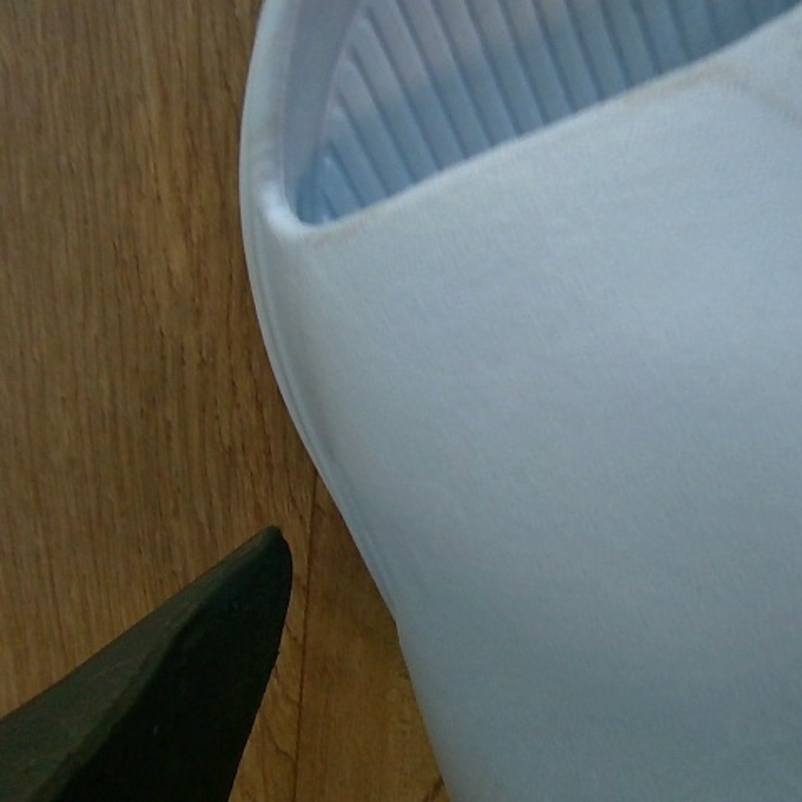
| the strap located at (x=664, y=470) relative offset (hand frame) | right by 0.8 centimetres, up by 3.2 centimetres and back by 2.4 centimetres |
